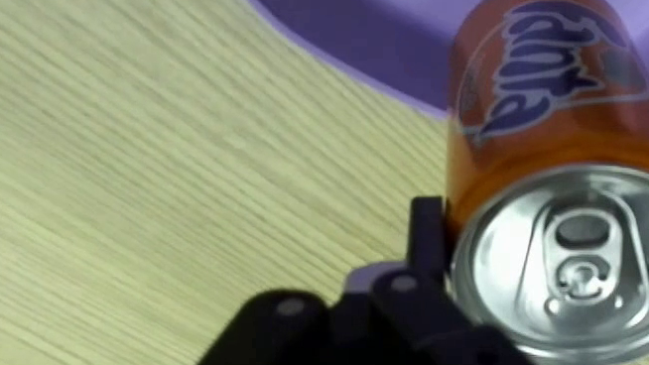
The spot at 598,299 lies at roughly 5.6 inches from the camera.
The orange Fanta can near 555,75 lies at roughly 6.1 inches from the camera.
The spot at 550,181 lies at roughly 5.2 inches from the camera.
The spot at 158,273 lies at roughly 13.5 inches from the camera.
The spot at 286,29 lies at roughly 9.2 inches from the camera.
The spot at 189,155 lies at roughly 12.0 inches from the camera.
